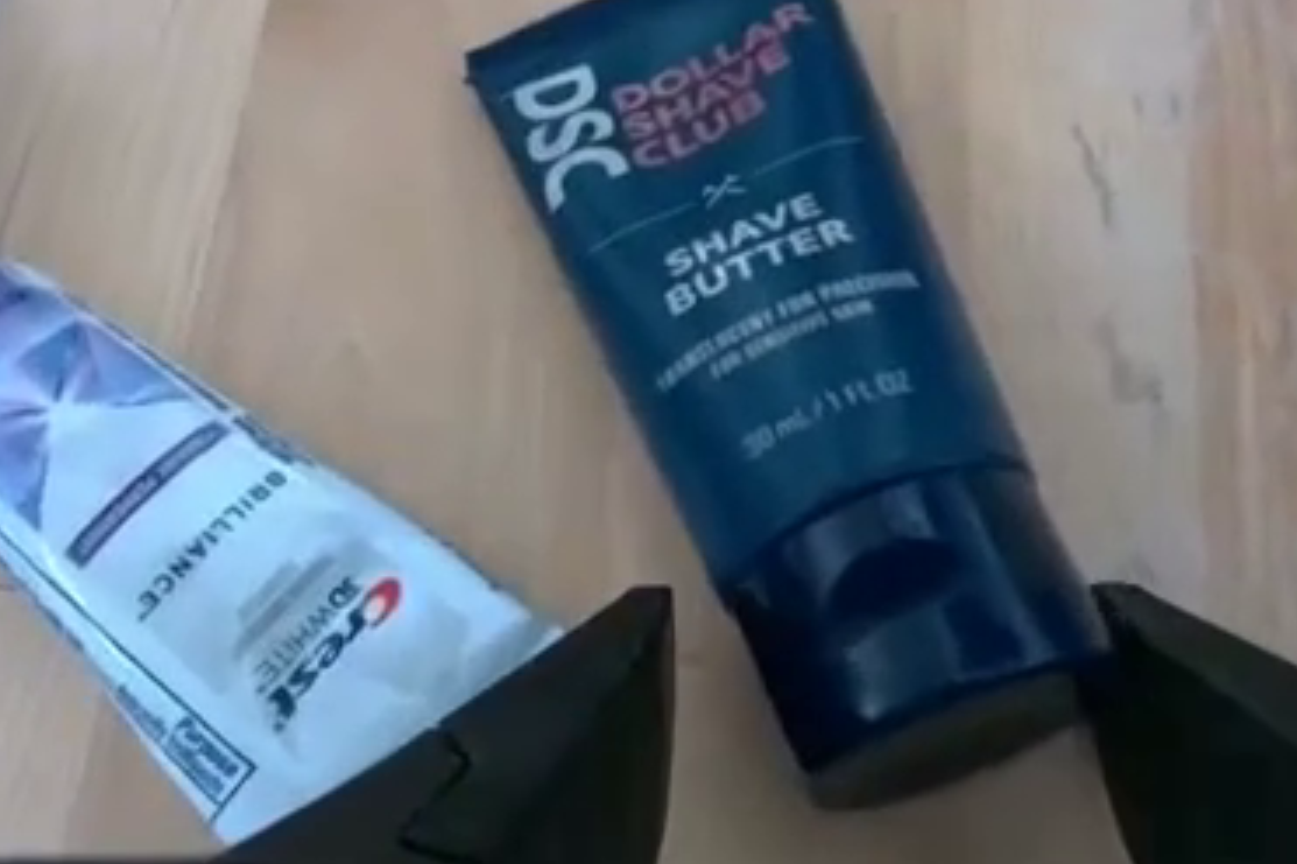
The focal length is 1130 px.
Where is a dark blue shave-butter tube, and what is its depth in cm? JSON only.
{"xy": [760, 292], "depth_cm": 10.1}
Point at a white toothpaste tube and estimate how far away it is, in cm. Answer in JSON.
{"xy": [169, 557], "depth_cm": 11.1}
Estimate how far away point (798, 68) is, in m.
0.111
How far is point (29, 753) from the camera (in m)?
0.122
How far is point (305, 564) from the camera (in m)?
0.113
